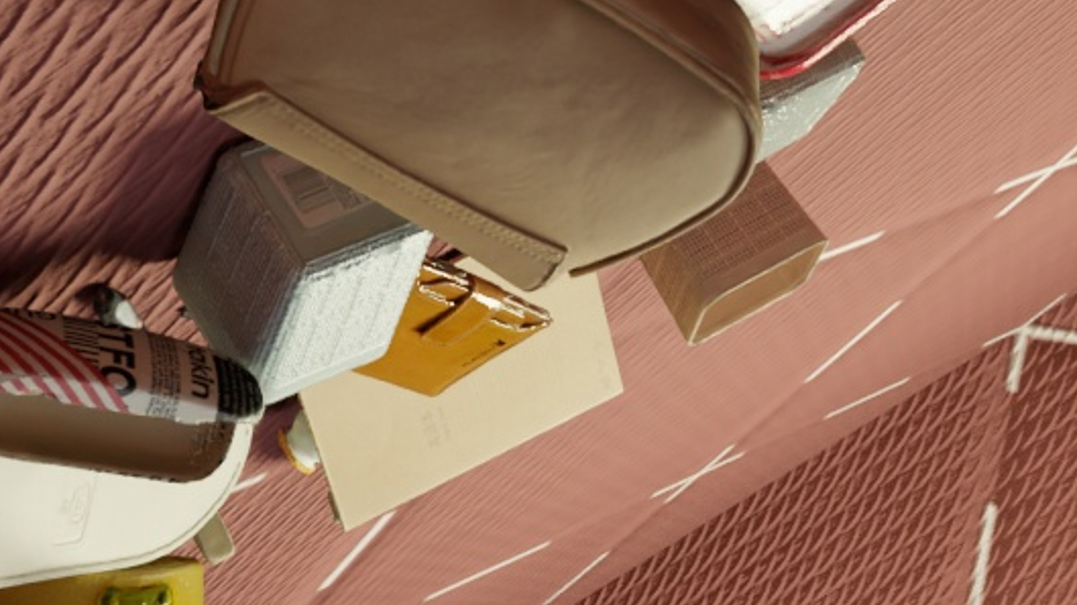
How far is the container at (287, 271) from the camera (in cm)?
89.3
